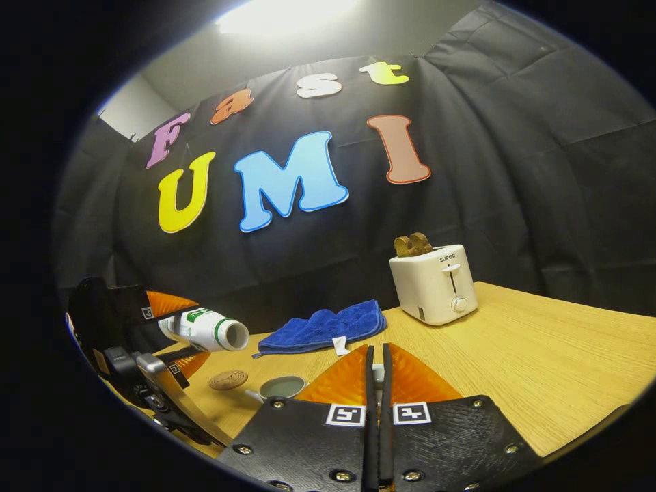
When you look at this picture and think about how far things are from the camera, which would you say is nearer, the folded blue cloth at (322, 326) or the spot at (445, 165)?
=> The folded blue cloth at (322, 326).
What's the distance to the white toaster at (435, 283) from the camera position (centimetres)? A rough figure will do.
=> About 36 cm.
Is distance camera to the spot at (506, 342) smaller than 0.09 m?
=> No.
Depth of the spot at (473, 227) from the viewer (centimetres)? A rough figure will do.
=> About 59 cm.
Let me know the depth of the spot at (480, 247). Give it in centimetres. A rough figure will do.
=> About 57 cm.
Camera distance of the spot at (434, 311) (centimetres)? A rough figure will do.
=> About 36 cm.
